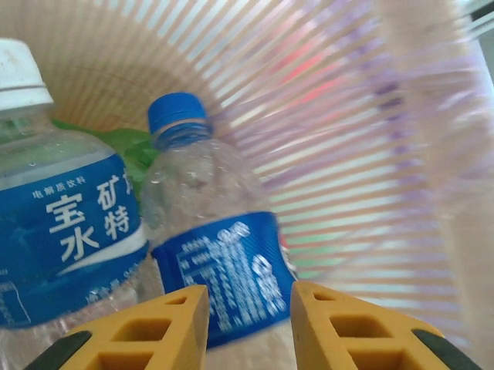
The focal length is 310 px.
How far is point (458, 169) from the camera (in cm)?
9.6
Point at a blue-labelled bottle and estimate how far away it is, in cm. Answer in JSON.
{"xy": [211, 227], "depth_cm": 11.8}
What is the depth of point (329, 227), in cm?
13.4
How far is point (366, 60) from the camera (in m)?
0.103
